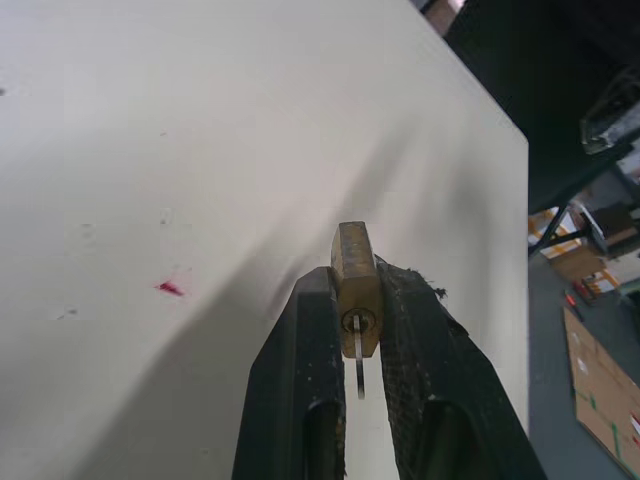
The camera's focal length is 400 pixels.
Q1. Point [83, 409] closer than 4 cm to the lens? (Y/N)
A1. N

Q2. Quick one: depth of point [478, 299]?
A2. I'd say 24.4 cm.

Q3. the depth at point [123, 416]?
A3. The camera is 9.8 cm from point [123, 416].

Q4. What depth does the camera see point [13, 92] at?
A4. That's 11.9 cm.

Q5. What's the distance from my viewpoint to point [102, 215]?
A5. Its depth is about 11.8 cm.

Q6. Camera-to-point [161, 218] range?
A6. 13.0 cm.

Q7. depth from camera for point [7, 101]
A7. 11.6 cm or so.

